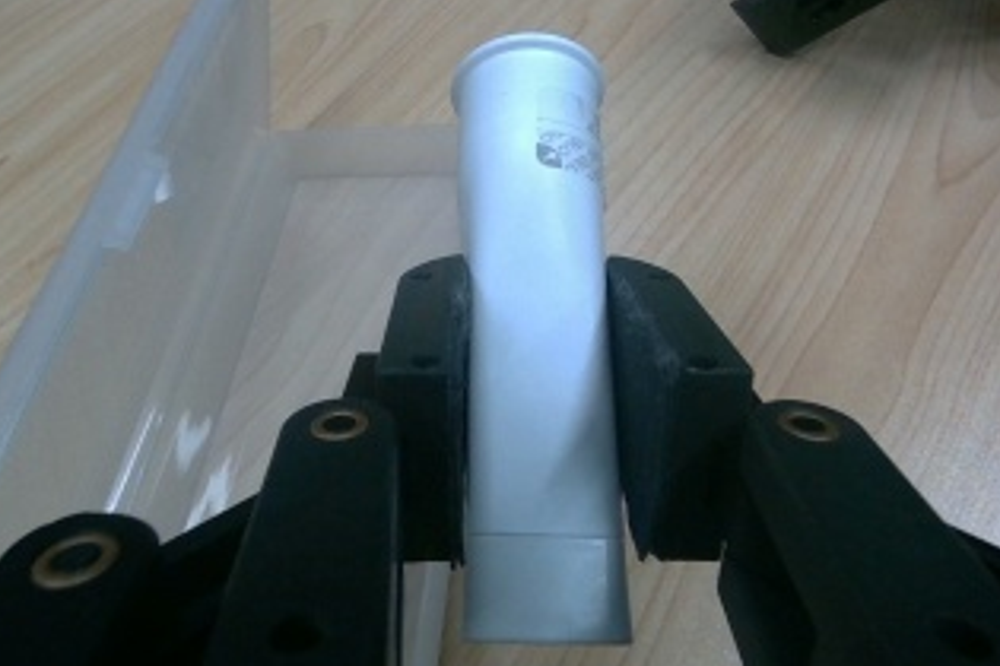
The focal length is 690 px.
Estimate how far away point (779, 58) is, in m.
0.227
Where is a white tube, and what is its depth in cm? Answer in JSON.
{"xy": [547, 597], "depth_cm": 7.8}
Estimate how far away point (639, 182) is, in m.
0.208
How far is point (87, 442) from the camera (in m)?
0.127
